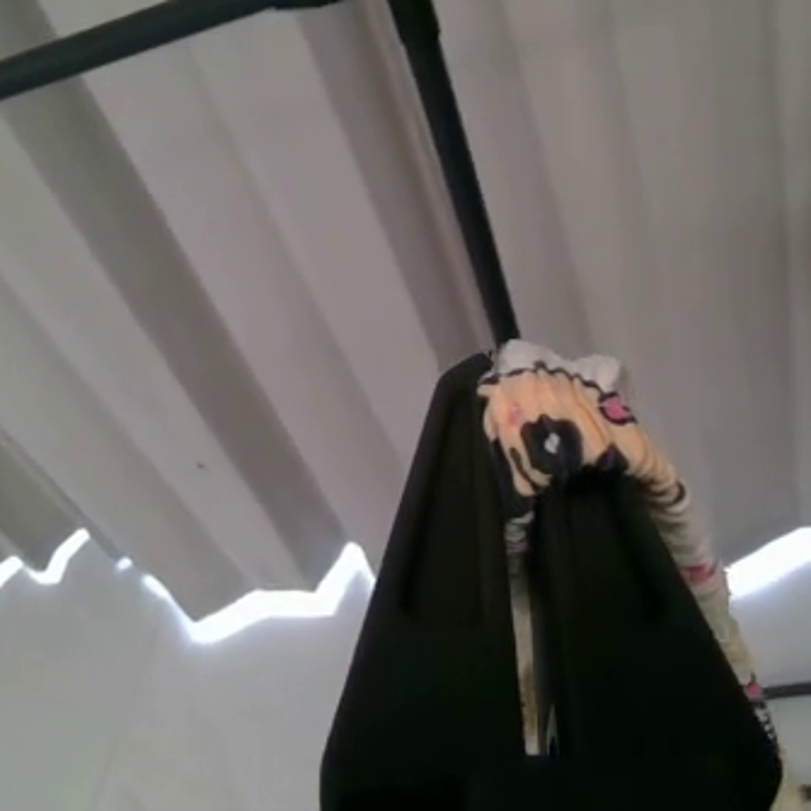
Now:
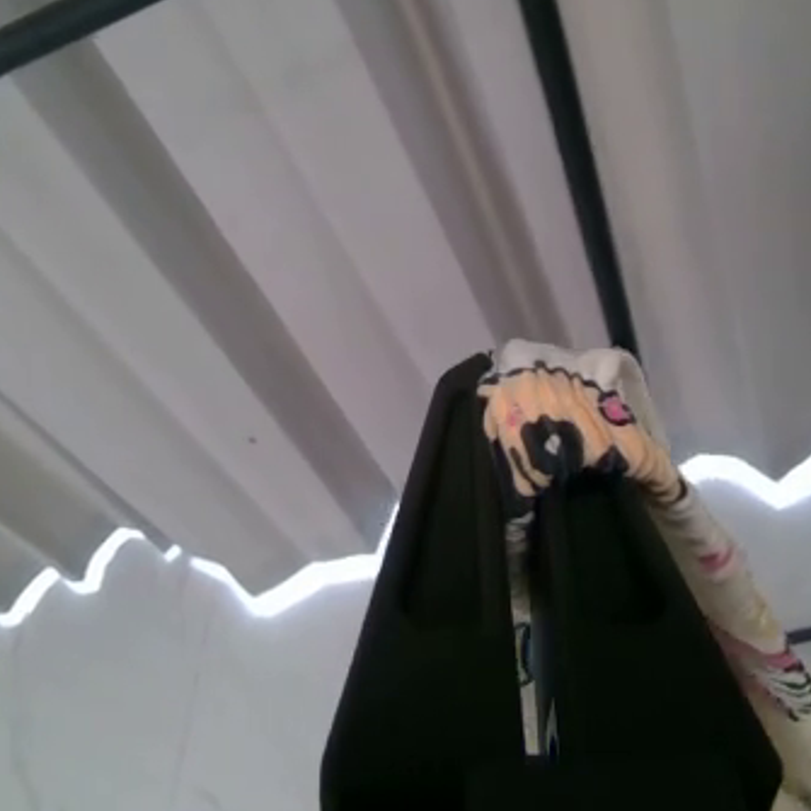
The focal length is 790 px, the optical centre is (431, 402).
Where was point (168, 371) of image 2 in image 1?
[128, 392]
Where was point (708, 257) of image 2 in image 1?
[655, 339]
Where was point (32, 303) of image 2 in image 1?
[3, 314]
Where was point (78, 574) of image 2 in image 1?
[34, 578]
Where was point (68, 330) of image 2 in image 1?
[36, 343]
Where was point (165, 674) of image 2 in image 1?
[101, 687]
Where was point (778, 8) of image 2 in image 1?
[725, 113]
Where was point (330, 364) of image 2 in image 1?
[285, 402]
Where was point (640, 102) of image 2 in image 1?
[590, 187]
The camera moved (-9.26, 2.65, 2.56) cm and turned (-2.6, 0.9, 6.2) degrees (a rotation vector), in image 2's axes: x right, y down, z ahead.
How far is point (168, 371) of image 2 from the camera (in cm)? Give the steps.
Same point in image 1: (128, 392)
Lens distortion: small
With the camera's turn undone = (128, 392) rotated by (2.6, -0.9, -6.2) degrees = (112, 390)
Disparity in x = 112 - 168 = -56 px
Pixels from centre = 112 - 431 = -319 px
Depth = (focal length * move right - pixels from centre * move ahead) / disparity = (790 * (-9.26) - (-319) * 2.56) / (-56) = (-7315.4 - (-816.64)) / (-56) = -6498.76 / (-56) = 116.0 cm
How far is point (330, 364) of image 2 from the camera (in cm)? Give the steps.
Same point in image 1: (285, 402)
Lens distortion: small
With the camera's turn undone = (285, 402) rotated by (2.6, -0.9, -6.2) degrees = (271, 383)
Disparity in x = 271 - 330 = -59 px
Pixels from centre = 271 - 431 = -160 px
Depth = (focal length * move right - pixels from centre * move ahead) / disparity = (790 * (-9.26) - (-160) * 2.56) / (-59) = (-7315.4 - (-409.6)) / (-59) = -6905.8 / (-59) = 117.0 cm
